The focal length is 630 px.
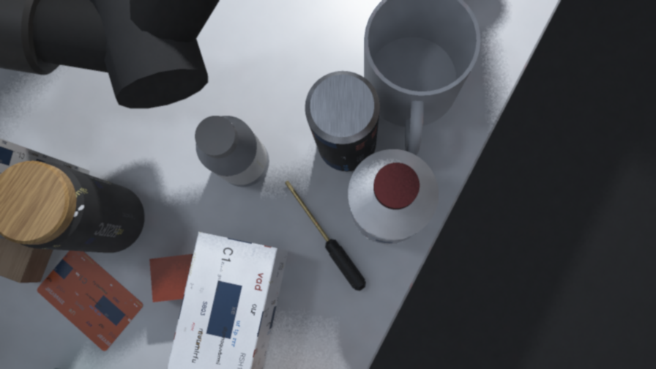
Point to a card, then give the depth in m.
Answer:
(90, 298), 0.565 m

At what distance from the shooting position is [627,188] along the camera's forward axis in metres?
1.181

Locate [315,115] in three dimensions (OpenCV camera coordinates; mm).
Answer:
(-8, -48, 439)

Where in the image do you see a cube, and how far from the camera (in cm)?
(169, 277), 52.8 cm

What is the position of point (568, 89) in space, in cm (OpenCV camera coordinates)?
(46.4, -18.3, 121.2)

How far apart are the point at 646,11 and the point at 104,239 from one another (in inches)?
45.04

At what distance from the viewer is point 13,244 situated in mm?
540

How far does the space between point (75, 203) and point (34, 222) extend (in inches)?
1.12

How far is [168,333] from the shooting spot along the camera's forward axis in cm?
55.8

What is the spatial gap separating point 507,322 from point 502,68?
71.1cm

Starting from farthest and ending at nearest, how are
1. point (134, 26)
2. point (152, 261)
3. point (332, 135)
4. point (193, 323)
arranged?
point (152, 261), point (193, 323), point (332, 135), point (134, 26)

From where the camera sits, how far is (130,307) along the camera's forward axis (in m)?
0.562

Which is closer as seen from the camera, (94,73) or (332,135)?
(332,135)

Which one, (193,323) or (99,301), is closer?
(193,323)

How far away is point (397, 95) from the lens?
48.1cm

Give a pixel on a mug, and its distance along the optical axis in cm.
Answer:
[419, 60], 57.4 cm

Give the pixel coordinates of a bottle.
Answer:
(231, 150)

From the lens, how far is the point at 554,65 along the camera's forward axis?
4.003ft

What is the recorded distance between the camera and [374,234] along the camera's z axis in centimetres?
45.2

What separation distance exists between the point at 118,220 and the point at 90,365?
5.77 inches

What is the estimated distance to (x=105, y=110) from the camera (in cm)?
58.9
